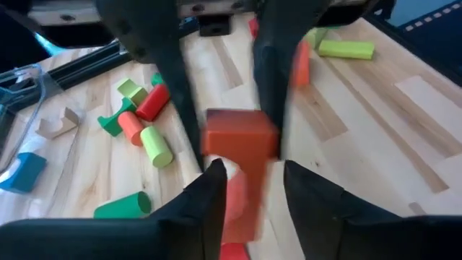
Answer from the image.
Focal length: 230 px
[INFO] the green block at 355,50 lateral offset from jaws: Right by 168 mm.
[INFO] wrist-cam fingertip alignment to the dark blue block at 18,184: Left by 346 mm / down by 144 mm.
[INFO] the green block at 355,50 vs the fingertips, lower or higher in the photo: Higher.
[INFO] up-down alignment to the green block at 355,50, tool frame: Up by 52 mm.
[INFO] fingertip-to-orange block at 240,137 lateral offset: Left by 7 mm.
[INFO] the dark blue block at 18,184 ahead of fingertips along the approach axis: 213 mm.
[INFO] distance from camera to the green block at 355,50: 339 mm.
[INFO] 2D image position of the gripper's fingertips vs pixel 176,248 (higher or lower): Higher.
